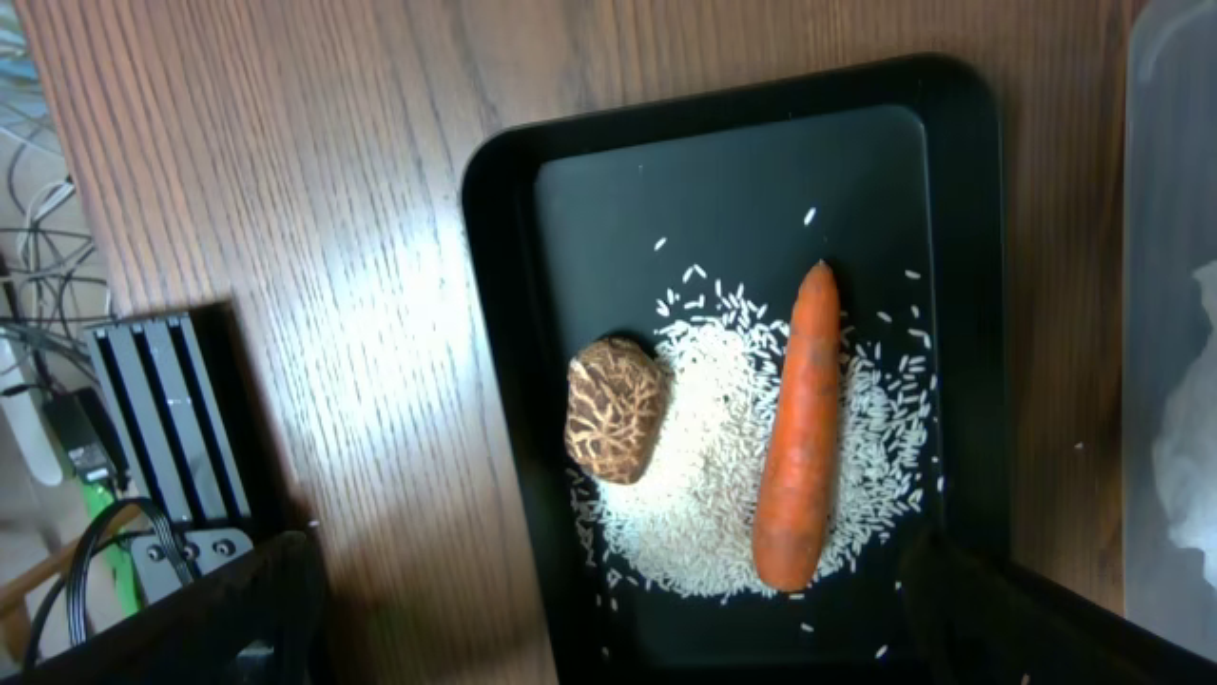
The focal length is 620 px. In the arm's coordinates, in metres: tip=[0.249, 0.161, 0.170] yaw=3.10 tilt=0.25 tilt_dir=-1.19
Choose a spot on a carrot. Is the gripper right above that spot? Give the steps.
Carrot: at (801, 463)
Where the gripper would land: (655, 331)
Offset right in the picture ≈ 0.062 m
Offset up in the picture ≈ -0.047 m
Picture right, in the arm's axes = (cos(yaw), sin(yaw)) = (cos(3.10), sin(3.10)) = (-0.999, 0.042)
Picture up, in the arm's axes = (-sin(yaw), cos(yaw)) = (-0.042, -0.999)
Move = offset right · picture right + offset up · picture up = 0.062 · (-0.999, 0.042) + (-0.047) · (-0.042, -0.999) = (-0.060, 0.050) m
Goal = tip + move = (0.249, 0.161) + (-0.060, 0.050) = (0.189, 0.211) m
Distance to move = √((-0.060)² + 0.050²) = 0.078 m
Lined up (within 0.02 m)? 0.078 ≥ 0.02, so no
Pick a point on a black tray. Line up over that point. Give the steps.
Black tray: at (864, 143)
Where the gripper would land: (655, 331)
Offset right in the picture ≈ 0.080 m
Offset up in the picture ≈ 0.078 m
Picture right, in the arm's axes = (cos(yaw), sin(yaw)) = (cos(3.10), sin(3.10)) = (-0.999, 0.042)
Picture up, in the arm's axes = (-sin(yaw), cos(yaw)) = (-0.042, -0.999)
Move = offset right · picture right + offset up · picture up = 0.080 · (-0.999, 0.042) + 0.078 · (-0.042, -0.999) = (-0.083, -0.075) m
Goal = tip + move = (0.249, 0.161) + (-0.083, -0.075) = (0.166, 0.086) m
Distance to move = √((-0.083)² + (-0.075)²) = 0.112 m
Lined up already (within 0.02 m)? 0.112 ≥ 0.02, so no
